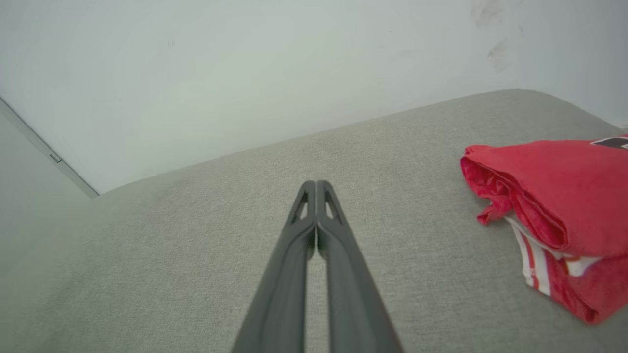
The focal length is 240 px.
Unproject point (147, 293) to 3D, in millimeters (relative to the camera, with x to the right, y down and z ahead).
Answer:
(-196, 144, 278)

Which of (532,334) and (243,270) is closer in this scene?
(532,334)

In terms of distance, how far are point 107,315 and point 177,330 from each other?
117 mm

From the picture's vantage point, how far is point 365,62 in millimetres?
580

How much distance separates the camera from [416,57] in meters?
0.56

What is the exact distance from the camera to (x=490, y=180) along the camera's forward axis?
0.739 ft

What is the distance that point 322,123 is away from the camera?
0.68 meters

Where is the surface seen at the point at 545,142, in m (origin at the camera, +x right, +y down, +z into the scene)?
(0.238, -0.030, 0.236)

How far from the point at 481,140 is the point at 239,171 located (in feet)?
1.28

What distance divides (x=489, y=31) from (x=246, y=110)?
620mm

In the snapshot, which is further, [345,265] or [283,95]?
[283,95]

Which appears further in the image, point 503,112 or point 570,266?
point 503,112

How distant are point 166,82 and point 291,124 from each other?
363 millimetres

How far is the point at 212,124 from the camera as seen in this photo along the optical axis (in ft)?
2.35

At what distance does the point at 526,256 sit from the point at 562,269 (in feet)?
0.08

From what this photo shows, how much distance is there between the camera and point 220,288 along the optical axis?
9.96 inches

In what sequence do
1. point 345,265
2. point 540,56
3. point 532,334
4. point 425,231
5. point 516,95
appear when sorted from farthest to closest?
point 540,56 → point 516,95 → point 425,231 → point 532,334 → point 345,265

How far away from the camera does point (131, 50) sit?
0.61 meters

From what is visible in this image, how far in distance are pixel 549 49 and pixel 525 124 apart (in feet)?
1.28

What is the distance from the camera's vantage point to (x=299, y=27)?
1.813 feet

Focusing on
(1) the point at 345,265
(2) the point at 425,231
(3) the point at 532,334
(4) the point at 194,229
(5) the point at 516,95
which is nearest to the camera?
(1) the point at 345,265

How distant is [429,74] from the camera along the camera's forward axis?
0.58 metres

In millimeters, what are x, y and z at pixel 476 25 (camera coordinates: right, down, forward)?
(362, -325, 515)
